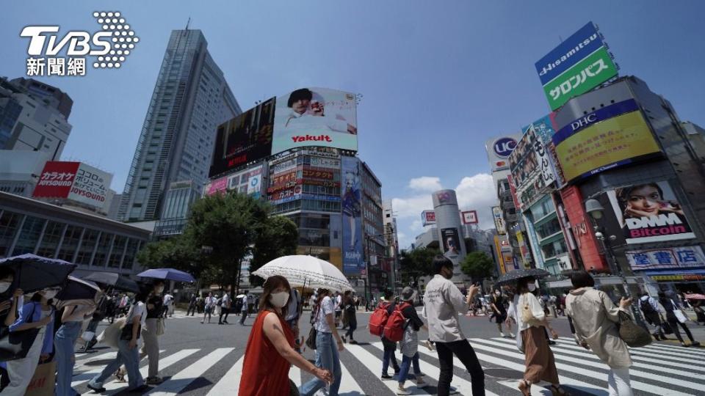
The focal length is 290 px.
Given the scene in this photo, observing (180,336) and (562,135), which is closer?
(180,336)

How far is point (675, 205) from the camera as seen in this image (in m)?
24.8

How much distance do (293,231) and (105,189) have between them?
33.7m

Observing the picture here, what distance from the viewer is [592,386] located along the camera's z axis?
468cm

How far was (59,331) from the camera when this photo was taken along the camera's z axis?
4.32 metres

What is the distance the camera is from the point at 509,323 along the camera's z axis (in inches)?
222

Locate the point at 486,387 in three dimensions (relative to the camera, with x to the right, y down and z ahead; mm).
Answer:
(2214, 3136, 4715)

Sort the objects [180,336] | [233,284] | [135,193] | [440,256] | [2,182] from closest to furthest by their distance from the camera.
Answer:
[440,256] → [180,336] → [233,284] → [2,182] → [135,193]

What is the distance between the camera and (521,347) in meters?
4.60

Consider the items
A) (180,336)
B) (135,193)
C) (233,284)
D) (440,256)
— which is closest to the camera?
(440,256)

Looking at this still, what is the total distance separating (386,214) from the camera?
7519 centimetres

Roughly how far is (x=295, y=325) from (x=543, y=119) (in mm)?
44697

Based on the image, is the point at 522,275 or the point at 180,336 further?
the point at 180,336

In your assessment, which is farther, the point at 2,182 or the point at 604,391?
the point at 2,182

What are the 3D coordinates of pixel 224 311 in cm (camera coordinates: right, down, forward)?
(-793, 702, 1766)

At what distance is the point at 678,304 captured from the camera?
10.4m

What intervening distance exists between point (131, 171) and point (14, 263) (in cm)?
9204

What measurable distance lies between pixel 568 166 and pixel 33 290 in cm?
3834

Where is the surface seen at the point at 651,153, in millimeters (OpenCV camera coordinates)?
(27229, -4043, 25969)

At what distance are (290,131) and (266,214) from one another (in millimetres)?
21850

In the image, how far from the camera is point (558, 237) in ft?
111

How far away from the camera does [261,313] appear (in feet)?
6.78

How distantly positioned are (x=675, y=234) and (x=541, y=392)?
1227 inches
